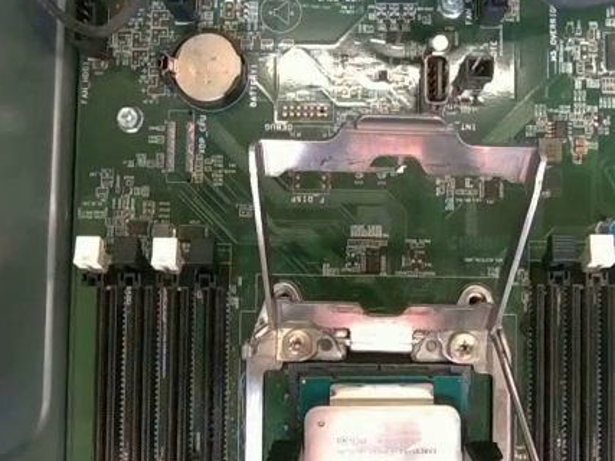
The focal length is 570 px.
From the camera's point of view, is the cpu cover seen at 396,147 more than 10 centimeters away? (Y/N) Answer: Y
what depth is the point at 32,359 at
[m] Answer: 0.158 meters
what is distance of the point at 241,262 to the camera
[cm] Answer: 16.8 centimeters
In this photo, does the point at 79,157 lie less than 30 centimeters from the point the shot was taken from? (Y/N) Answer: Y
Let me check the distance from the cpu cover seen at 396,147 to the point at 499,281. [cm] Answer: 4.9 centimeters
